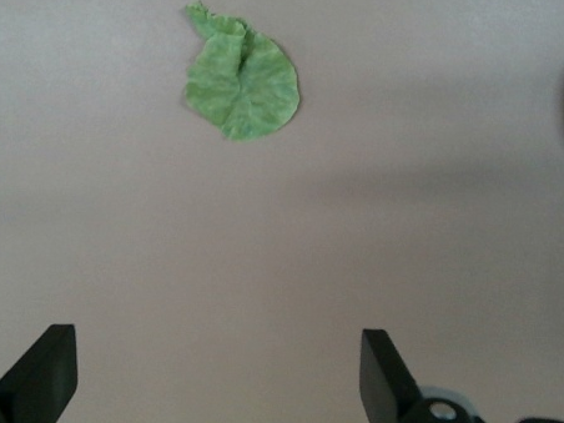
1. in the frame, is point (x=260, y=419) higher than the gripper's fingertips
no
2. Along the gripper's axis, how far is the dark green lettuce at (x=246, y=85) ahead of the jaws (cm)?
34.3 centimetres
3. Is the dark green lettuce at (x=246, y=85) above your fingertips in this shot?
yes
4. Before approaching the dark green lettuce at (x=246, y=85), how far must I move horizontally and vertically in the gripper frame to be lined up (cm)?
0.6 centimetres right; 11.9 centimetres up
